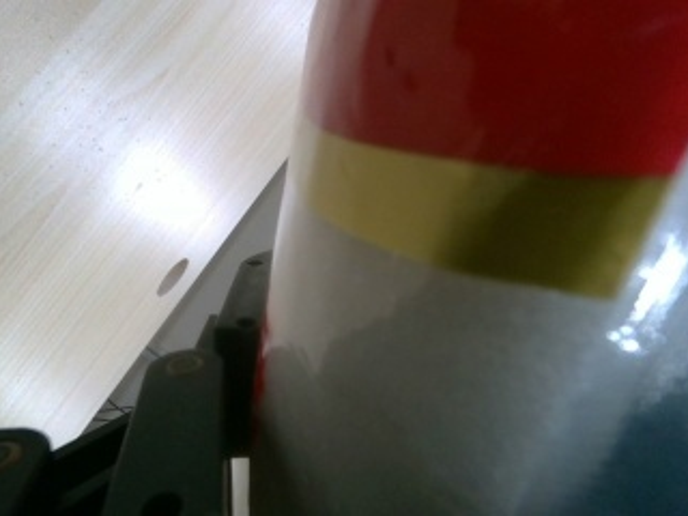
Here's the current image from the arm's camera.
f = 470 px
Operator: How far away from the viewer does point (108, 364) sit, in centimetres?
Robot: 53.6
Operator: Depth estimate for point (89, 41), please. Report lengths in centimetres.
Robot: 21.2
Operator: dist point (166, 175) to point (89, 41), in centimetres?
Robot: 16.5
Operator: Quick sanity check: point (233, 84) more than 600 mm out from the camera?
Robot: no
